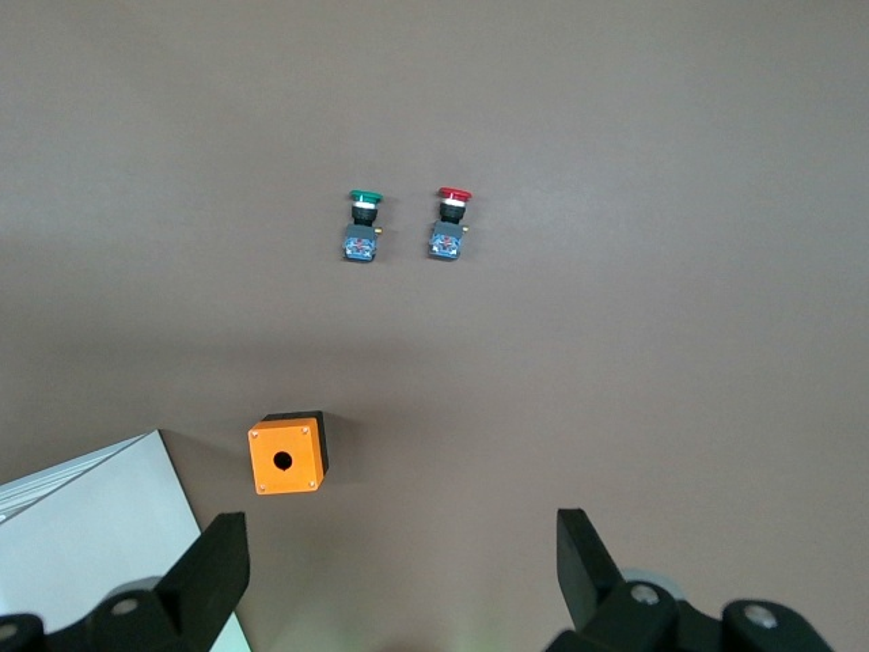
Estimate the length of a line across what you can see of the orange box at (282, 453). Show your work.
True span ~ 8.5 cm
Endpoints: (251, 456), (326, 449)
Span in the image = sqrt((326 - 251)**2 + (456 - 449)**2) = 75 px
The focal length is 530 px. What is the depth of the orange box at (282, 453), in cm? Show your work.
Distance = focal length * true span / span in the image = 530 * 8.5 / 75 = 60.1 cm
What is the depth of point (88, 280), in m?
0.638
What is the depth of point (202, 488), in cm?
67.1
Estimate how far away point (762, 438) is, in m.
0.651
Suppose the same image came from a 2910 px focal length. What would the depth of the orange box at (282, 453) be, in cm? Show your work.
Distance = focal length * true span / span in the image = 2910 * 8.5 / 75 = 329.8 cm
